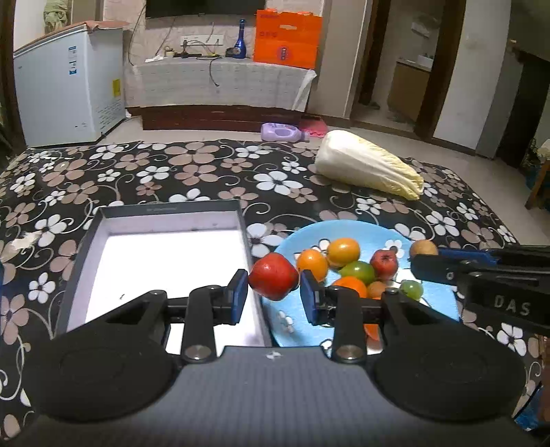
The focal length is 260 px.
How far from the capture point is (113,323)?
0.232 feet

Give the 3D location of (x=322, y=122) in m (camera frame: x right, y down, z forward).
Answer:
(0.398, -0.784, 2.029)

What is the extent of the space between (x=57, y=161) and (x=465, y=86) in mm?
3164

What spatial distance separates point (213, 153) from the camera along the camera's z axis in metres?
0.47

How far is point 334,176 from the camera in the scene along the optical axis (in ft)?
1.38

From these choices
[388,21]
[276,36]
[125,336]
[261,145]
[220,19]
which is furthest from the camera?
[388,21]

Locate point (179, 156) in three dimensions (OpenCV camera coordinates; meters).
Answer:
(-0.180, -0.113, 0.456)

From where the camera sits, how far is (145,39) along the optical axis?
1.53 meters

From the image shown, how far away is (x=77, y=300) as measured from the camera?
179mm

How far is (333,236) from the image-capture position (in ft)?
0.97

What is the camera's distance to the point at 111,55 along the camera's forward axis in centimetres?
133.1

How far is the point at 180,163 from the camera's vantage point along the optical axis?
43.6cm

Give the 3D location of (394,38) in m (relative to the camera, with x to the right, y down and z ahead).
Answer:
(1.589, -2.349, 2.517)

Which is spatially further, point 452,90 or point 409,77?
point 409,77

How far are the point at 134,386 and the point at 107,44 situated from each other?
2.08 metres

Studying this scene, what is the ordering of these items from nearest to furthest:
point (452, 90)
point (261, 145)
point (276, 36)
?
point (261, 145) < point (276, 36) < point (452, 90)

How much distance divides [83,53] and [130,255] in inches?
65.97

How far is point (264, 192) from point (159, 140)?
4.813 feet

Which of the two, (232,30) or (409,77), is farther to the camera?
(409,77)

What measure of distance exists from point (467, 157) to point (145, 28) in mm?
3508

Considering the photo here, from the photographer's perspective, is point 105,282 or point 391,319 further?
point 105,282

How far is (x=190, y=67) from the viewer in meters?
1.41

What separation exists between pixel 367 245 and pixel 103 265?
312 mm
